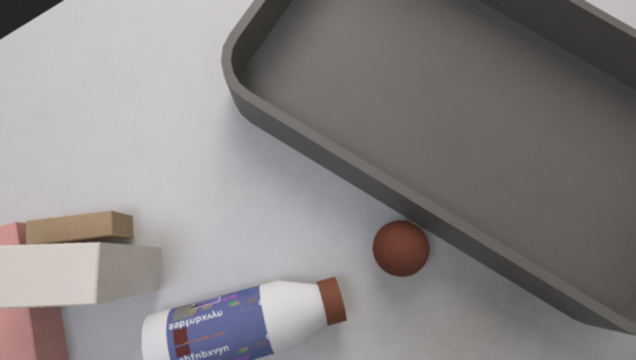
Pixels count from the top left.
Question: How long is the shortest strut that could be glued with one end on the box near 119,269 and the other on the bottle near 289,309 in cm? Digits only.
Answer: 1.4

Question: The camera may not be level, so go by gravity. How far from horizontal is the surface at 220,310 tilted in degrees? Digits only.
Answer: 40

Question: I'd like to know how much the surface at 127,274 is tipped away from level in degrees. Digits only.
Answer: 90

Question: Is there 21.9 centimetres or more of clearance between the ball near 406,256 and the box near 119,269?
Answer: No

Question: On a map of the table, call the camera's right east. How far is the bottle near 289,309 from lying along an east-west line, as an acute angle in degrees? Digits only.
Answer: 14

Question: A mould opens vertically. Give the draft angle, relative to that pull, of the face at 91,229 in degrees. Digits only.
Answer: 90

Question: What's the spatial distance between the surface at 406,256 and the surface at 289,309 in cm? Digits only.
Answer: 8.3

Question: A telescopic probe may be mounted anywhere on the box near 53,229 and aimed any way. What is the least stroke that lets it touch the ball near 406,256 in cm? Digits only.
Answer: 17.4

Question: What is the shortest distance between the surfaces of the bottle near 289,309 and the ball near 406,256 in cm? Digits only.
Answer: 3.1

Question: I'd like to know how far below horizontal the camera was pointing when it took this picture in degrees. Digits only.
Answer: 79

